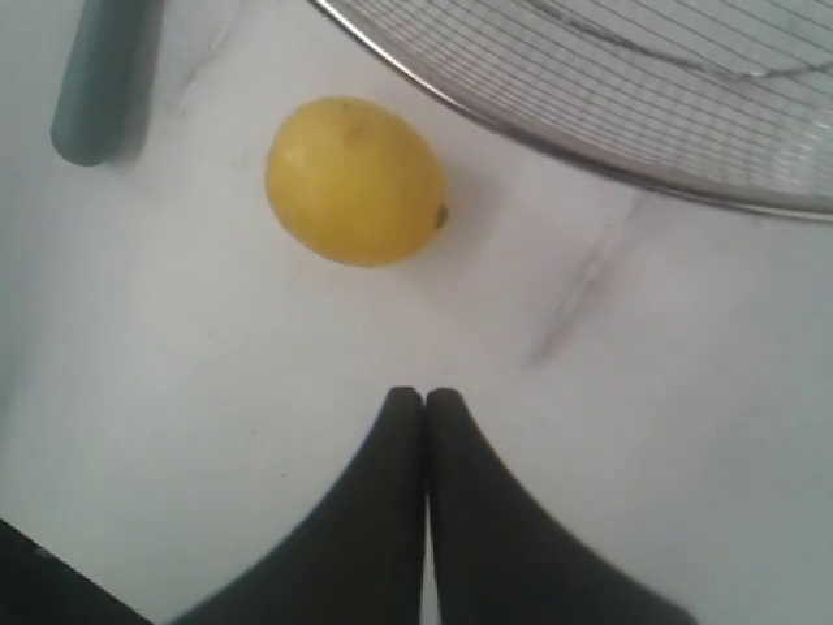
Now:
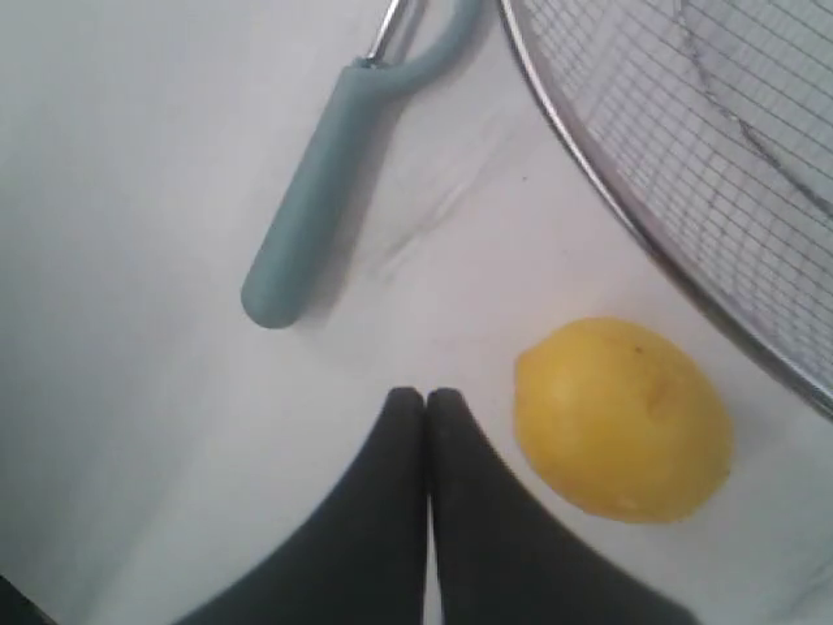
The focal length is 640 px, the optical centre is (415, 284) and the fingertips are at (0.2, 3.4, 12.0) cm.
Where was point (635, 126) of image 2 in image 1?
out of view
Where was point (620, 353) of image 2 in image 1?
[332, 112]
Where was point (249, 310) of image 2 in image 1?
[60, 150]
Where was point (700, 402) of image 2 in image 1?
[400, 142]
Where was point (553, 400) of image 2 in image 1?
[287, 161]
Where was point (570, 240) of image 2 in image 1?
[321, 52]
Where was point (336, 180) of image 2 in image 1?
[119, 21]
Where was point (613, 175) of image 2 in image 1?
out of view
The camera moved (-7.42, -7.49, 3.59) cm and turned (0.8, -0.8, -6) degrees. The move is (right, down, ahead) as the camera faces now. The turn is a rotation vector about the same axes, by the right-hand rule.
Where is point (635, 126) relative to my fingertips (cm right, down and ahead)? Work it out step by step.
In image 1: out of view, so can't triangulate
Depth ≈ 20.1 cm
Right of the camera = (x - centre x) × depth / focal length = (635 - 415) × 20.1 / 640 = 6.9 cm
Down from the camera = (y - centre y) × depth / focal length = (126 - 284) × 20.1 / 640 = -5.0 cm
Offset = (right, down, depth) - fingertips = (6.9, -5.0, 20.1) - (0.2, 3.4, 12.0) = (6.7, -8.4, 8.1) cm
Would closing now pinch that exact spot? no
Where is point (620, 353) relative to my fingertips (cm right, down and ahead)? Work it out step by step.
In image 1: (332, 112)
Lens distortion: small
With the camera's turn undone = (332, 112) rotated by (-0.8, 0.8, 6) degrees = (359, 115)
Parallax in x = 359 - 620 = -261 px
Pixels from centre = 359 - 415 = -56 px
Depth = (focal length × move right - pixels from centre × move ahead) / parallax = (640 × (-7.42) - (-56) × 3.59) / (-261) = (-4748.8 - (-201.04)) / (-261) = -4547.76 / (-261) = 17.4 cm
Right of the camera = (x - centre x) × depth / focal length = (620 - 415) × 17.4 / 640 = 5.6 cm
Down from the camera = (y - centre y) × depth / focal length = (353 - 284) × 17.4 / 640 = 1.9 cm
Offset = (right, down, depth) - fingertips = (5.6, 1.9, 17.4) - (0.2, 3.4, 12.0) = (5.4, -1.5, 5.4) cm
Would closing now pinch that exact spot? no
